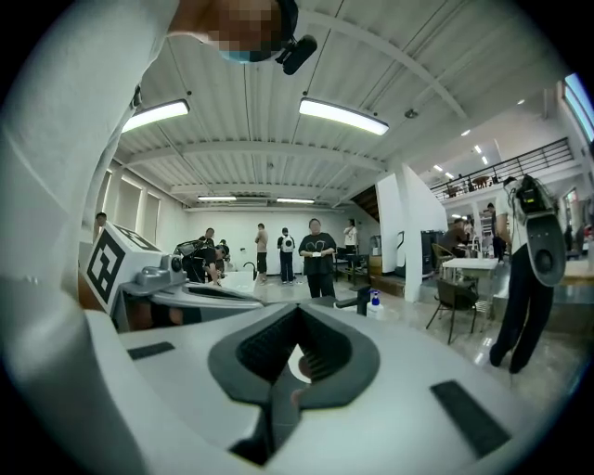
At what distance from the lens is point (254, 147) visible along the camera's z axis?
1601 mm

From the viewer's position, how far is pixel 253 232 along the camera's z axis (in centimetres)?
349.9

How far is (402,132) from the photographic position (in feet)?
4.283

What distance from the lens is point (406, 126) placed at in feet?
3.949

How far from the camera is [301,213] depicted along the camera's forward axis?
140.00 inches

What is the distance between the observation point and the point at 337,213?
358.1 cm

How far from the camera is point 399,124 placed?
1.207 meters
